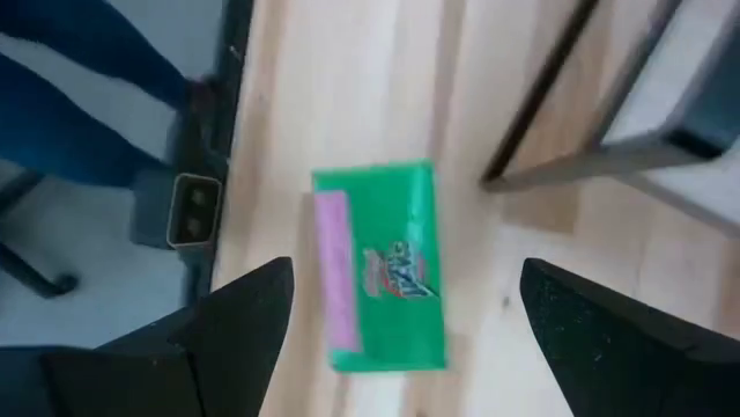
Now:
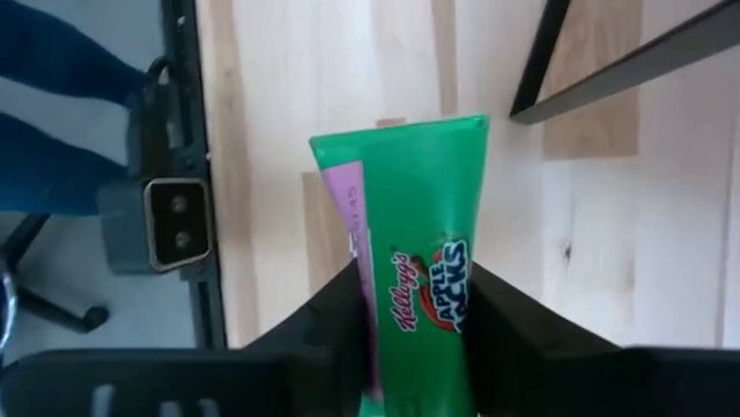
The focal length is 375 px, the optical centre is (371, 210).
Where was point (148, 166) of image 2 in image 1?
[183, 161]
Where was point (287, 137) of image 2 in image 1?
[298, 160]
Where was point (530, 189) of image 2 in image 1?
[486, 244]
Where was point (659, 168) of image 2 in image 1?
[590, 248]
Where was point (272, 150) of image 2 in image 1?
[283, 167]
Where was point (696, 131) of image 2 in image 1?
[623, 225]
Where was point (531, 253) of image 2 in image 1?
[477, 296]
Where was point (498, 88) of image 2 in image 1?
[475, 158]
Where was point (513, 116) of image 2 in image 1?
[483, 183]
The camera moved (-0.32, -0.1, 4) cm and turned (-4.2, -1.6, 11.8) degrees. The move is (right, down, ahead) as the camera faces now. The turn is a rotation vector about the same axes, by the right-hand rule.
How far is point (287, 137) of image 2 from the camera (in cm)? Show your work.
Same point in image 1: (298, 160)
Lens distortion: small
Corrected for the turn = (298, 160) rotated by (4.2, 1.6, -11.8) degrees = (296, 147)
Disparity in y = 147 - 137 = 10 px
Pixels from centre = 147 - 210 = -63 px
Depth = (focal length × move down - pixels from centre × move ahead) / disparity = (375 × (-0.1) - (-63) × 4) / 10 = (-37.5 - (-252)) / 10 = 214.5 / 10 = 21.4 cm
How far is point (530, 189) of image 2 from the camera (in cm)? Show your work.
Same point in image 1: (486, 244)
Lens distortion: small
Corrected for the turn = (486, 244) rotated by (4.2, 1.6, -11.8) degrees = (499, 191)
Disparity in x = 499 - 530 = -31 px
Pixels from centre = 499 - 371 = 128 px
Depth = (focal length × move right - pixels from centre × move ahead) / disparity = (375 × (-0.32) - 128 × 4) / (-31) = (-120 - 512) / (-31) = -632 / (-31) = 20.4 cm
